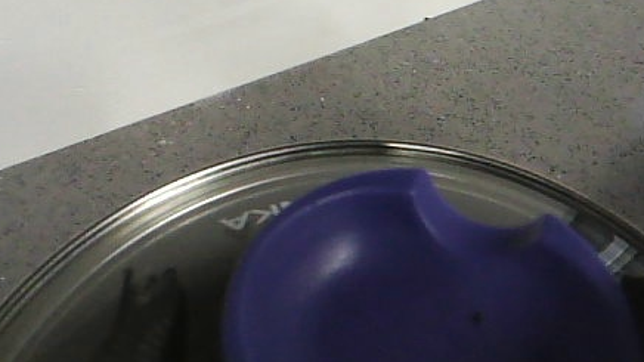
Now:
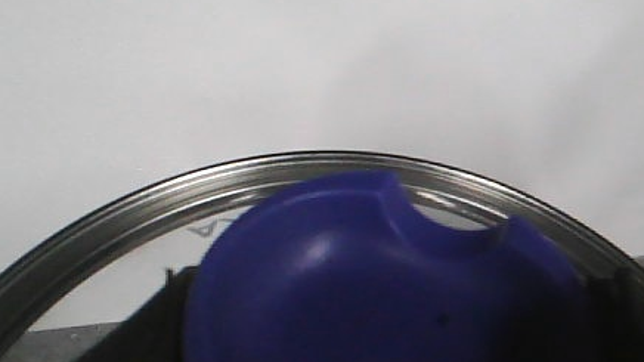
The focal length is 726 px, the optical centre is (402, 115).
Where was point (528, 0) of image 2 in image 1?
out of view
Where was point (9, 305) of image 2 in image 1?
moved
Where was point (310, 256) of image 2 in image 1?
moved
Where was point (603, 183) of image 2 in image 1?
[117, 12]
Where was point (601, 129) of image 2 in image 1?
out of view
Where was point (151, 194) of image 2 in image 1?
moved
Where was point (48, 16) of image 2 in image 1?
out of view
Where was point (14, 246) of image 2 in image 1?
out of view
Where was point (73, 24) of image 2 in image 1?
out of view
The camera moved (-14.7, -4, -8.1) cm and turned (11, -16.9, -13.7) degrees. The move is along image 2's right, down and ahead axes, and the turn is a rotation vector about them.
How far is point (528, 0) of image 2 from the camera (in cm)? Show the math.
Same point in image 1: out of view, so can't triangulate
Estimated depth ≈ 36.2 cm
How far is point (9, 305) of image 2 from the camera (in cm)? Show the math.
Same point in image 1: it moved, so can't triangulate
Estimated depth ≈ 15.4 cm
